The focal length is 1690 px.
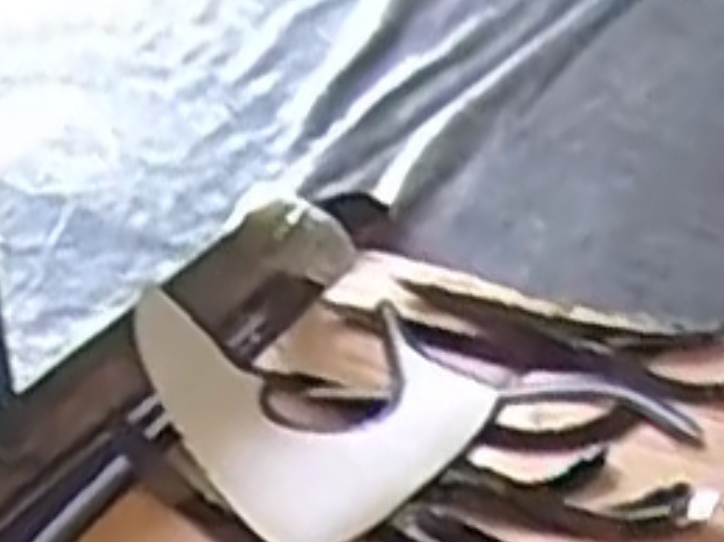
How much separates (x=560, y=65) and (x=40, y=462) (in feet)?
2.451

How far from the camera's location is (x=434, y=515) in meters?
0.854

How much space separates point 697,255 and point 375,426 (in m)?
0.298

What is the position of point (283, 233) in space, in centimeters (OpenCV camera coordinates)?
(-4.7, -2.3, 103.6)

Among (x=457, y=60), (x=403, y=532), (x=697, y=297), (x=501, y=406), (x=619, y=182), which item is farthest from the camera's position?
(x=457, y=60)

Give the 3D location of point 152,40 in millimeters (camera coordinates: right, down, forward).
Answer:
(-175, -193, 1438)

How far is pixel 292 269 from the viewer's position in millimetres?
1051

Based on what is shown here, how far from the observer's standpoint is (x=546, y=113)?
53.88 inches

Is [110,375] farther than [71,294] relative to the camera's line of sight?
No

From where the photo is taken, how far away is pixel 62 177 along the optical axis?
1206mm

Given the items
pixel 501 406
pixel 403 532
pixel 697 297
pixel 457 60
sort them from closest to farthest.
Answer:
pixel 403 532 < pixel 501 406 < pixel 697 297 < pixel 457 60

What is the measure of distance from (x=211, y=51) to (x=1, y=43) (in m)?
0.171

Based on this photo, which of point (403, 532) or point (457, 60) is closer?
point (403, 532)

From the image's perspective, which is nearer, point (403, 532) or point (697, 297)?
point (403, 532)

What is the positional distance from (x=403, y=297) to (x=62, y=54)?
0.500 meters

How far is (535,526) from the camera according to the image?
84.1 cm

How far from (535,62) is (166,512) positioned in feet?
2.351

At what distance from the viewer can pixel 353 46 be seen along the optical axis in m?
1.436

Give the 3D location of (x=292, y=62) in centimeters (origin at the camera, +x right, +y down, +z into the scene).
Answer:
(-5.8, -17.5, 143.3)

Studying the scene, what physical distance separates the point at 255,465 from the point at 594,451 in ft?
0.584

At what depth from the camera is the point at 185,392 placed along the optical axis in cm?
91.0

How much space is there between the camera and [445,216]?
3.806 ft

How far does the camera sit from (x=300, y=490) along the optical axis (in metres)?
0.873
